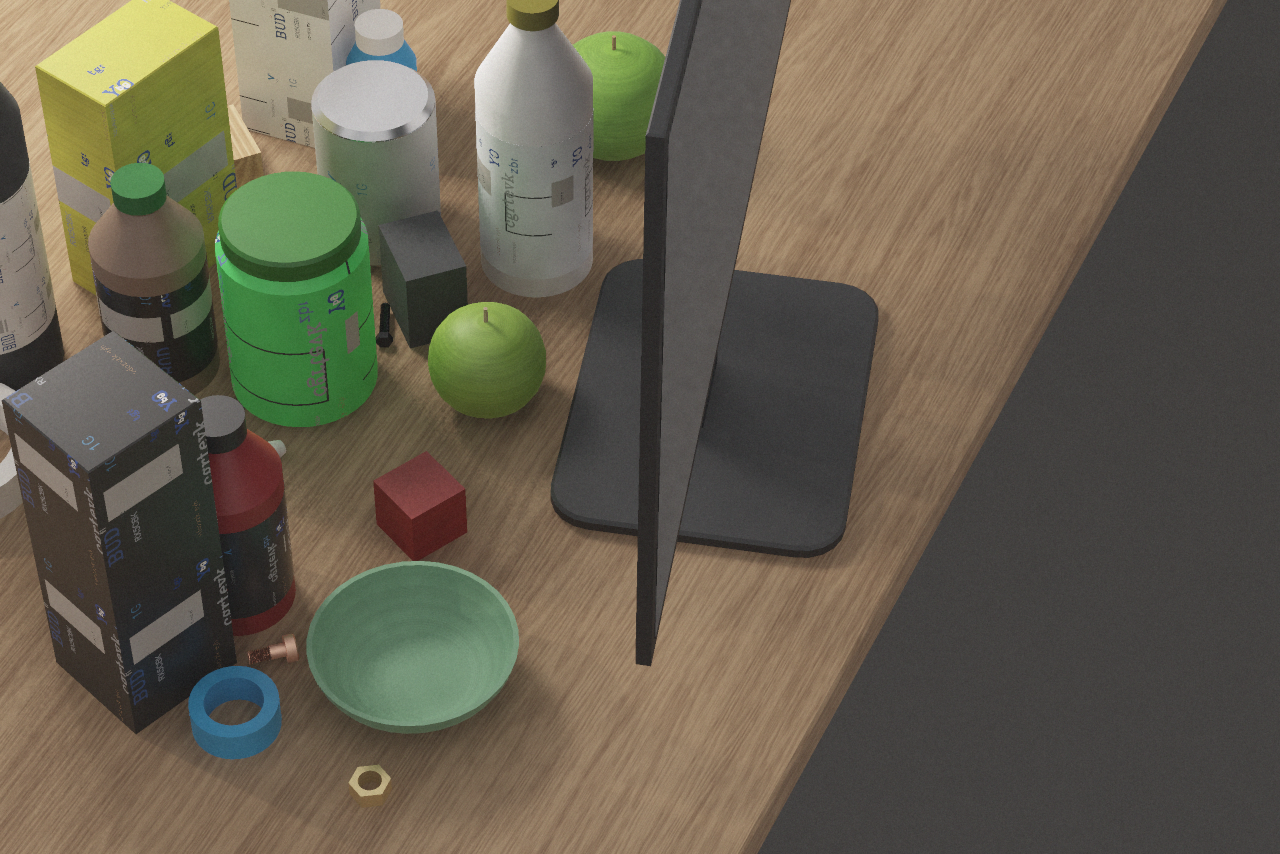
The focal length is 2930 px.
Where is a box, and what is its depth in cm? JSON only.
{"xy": [123, 528], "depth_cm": 145.1}
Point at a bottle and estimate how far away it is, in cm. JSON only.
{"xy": [535, 155], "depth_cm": 170.7}
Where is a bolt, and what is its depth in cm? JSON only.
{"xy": [384, 327], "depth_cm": 176.0}
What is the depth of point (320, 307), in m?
1.640
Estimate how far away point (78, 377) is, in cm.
145.0
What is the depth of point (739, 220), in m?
1.643
